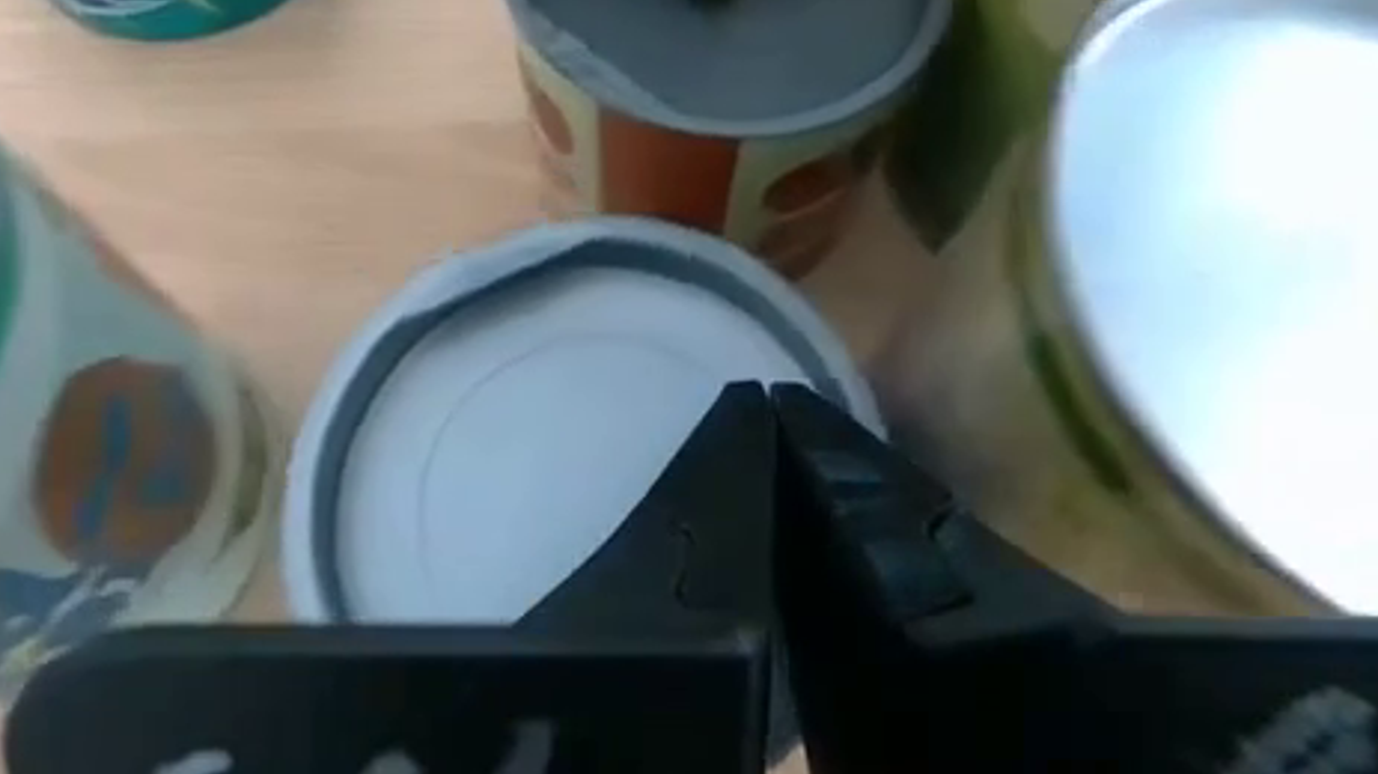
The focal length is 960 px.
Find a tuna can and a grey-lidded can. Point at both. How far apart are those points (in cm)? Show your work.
Tuna can: pixel (1257, 376), depth ≈ 7.4 cm
Grey-lidded can: pixel (522, 385), depth ≈ 11.4 cm
Gap in the image plane ≈ 6.4 cm
Depth gap = 11.4 − 7.4 = 4.0 cm
Straight-line distance = √(gap in the image plane² + depth gap²) = √(6.4² + 4.0²) = 7.5 cm
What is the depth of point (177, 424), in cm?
12.6
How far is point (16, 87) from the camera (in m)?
0.191
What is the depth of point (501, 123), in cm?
19.2
